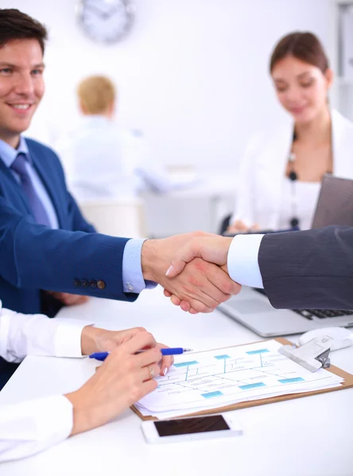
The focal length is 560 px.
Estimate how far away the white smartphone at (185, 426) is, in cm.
83.9
